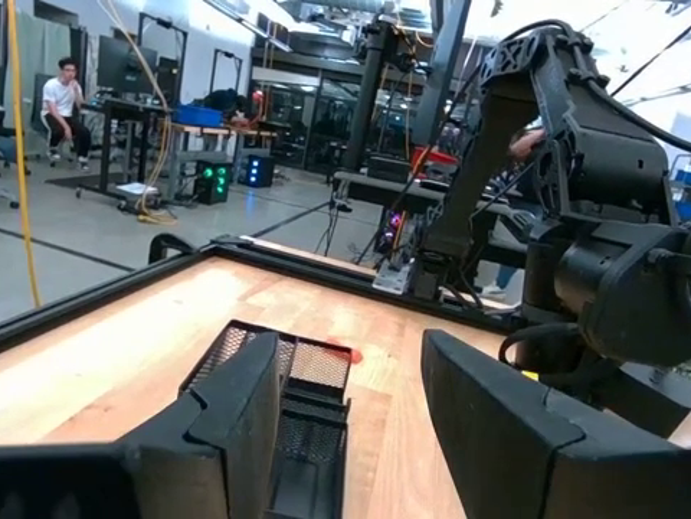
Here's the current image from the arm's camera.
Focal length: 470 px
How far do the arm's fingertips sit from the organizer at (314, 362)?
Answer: Around 36.0 centimetres, I'd say.
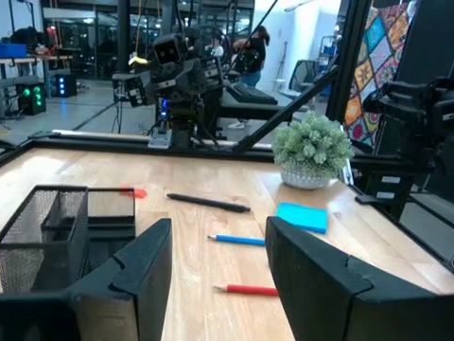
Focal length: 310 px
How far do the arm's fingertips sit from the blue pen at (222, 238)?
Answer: Around 32.4 centimetres, I'd say.
